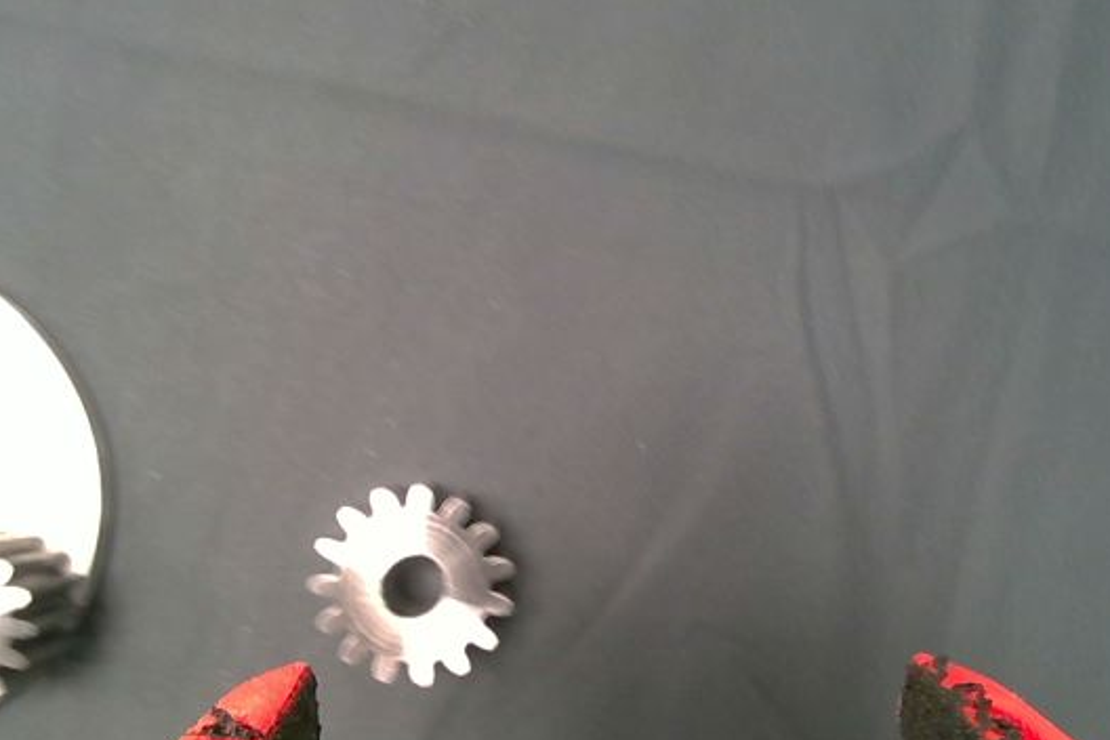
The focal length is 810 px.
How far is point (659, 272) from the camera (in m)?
0.24
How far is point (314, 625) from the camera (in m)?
0.23
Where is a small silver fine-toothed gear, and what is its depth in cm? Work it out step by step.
Location: (410, 539)
Edge pixels: (401, 668), (425, 486)
Apparent size = √((425 − 401)² + (668 − 486)²) = 184 px
Actual size ≈ 4.7 cm
Depth = focal length × actual size / apparent size = 810 × 4.7 / 184 = 20.7 cm
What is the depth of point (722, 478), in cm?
24.2
